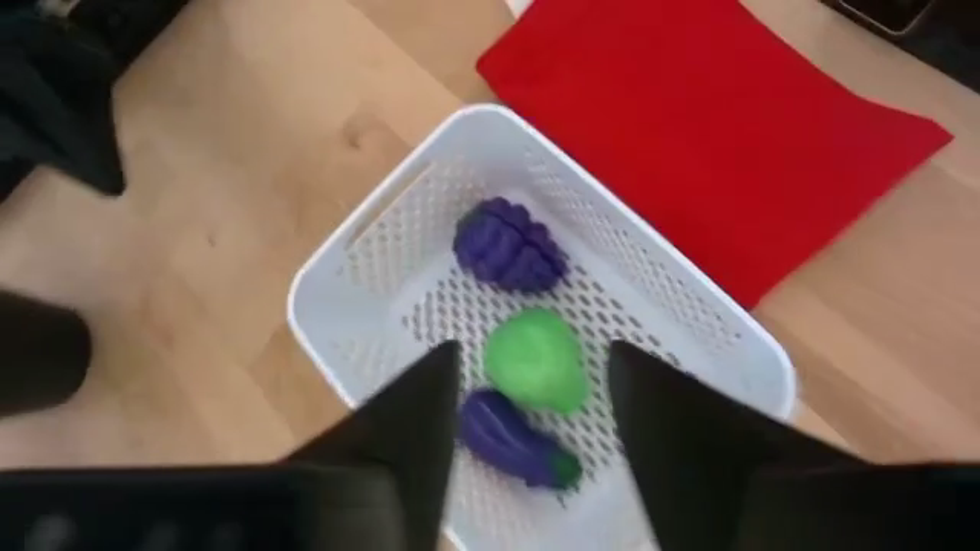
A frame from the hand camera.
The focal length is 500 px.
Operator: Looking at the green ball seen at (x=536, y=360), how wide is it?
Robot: I'd estimate 5.1 cm.
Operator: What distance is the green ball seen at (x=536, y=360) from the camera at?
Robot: Around 23.9 cm.
